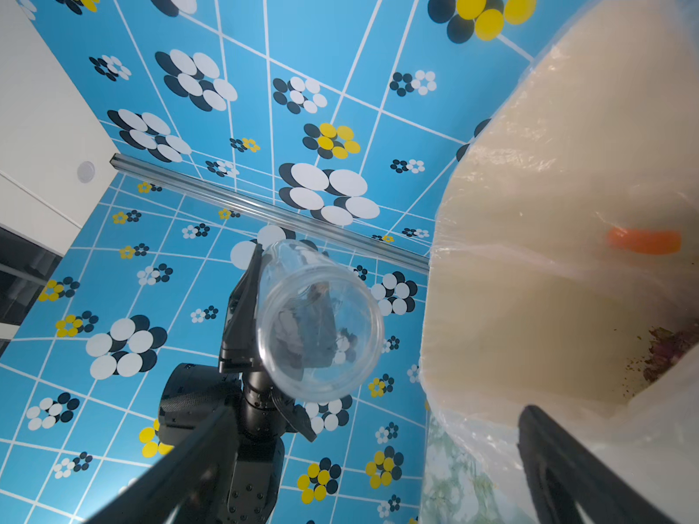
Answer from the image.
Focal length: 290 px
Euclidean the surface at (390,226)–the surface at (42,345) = 33.0 inches.
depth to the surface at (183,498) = 3.3 inches.
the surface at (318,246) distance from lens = 33.7 inches.
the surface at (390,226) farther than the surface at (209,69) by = 10.9 inches.
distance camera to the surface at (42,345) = 27.6 inches.
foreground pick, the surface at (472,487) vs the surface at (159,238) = The surface at (472,487).
